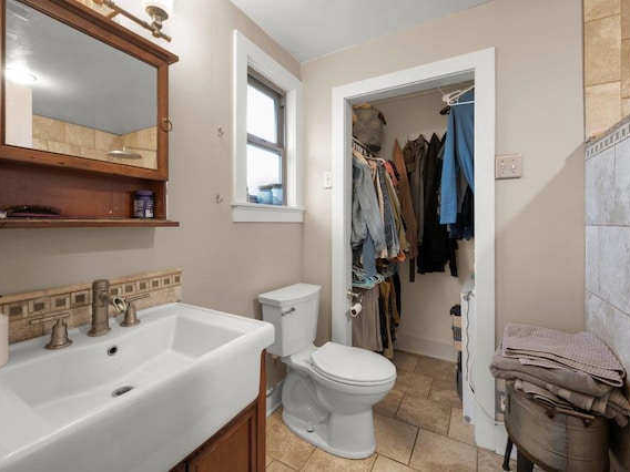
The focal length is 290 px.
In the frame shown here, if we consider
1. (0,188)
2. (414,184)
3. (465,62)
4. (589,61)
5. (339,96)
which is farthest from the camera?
(414,184)

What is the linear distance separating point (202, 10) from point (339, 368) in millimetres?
1813

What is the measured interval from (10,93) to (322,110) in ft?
5.00

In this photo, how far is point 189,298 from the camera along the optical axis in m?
1.30

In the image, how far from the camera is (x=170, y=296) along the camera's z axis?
3.98ft

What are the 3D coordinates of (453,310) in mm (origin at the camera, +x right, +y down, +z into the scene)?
(899, 486, 1888)

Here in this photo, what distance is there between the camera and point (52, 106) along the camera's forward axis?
2.82ft

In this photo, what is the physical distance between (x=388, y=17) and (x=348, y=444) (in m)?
2.24

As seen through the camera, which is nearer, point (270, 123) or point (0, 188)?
point (0, 188)

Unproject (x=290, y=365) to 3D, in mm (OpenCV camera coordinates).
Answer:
(-137, 714, 1613)

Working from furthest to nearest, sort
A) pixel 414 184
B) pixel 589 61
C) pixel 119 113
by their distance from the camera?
pixel 414 184 → pixel 589 61 → pixel 119 113

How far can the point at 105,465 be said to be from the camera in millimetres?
528

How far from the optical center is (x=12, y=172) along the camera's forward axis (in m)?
0.81

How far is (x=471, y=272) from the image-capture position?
2.36 meters

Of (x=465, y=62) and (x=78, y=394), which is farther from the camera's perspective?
(x=465, y=62)

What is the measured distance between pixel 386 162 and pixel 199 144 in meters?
1.51

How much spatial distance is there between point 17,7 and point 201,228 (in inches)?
33.5

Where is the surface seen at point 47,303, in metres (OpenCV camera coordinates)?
(-0.80, 0.20, 0.88)

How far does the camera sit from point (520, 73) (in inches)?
54.4

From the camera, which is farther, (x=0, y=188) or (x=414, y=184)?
(x=414, y=184)

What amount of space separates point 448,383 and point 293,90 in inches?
91.6

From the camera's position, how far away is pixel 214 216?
1406 millimetres

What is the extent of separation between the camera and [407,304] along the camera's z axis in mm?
2675
